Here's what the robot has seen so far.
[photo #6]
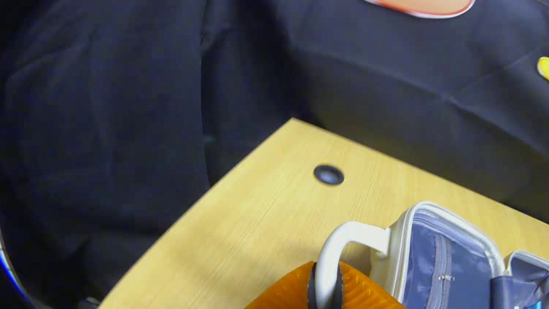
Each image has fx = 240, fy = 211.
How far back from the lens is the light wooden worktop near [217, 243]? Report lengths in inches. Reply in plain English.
10.1 inches, roughly.

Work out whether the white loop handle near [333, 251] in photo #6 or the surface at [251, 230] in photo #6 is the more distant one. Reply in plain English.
The surface at [251, 230] in photo #6 sits farther back.

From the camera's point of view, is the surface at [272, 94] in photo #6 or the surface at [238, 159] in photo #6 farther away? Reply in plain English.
The surface at [238, 159] in photo #6 is deeper.

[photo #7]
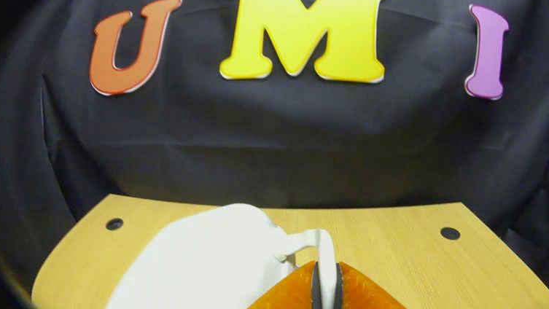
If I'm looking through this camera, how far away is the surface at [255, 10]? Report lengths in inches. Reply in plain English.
Estimated at 16.4 inches.

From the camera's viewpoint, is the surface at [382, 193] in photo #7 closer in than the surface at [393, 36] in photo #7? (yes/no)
no

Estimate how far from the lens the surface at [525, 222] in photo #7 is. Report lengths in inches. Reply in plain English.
I'd estimate 15.2 inches.

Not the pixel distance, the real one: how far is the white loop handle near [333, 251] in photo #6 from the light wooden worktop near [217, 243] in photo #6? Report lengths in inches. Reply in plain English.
roughly 6.8 inches

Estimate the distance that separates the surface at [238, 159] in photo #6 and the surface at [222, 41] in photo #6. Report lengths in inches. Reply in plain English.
approx 14.2 inches

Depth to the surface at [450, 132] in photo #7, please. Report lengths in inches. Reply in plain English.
About 17.6 inches.

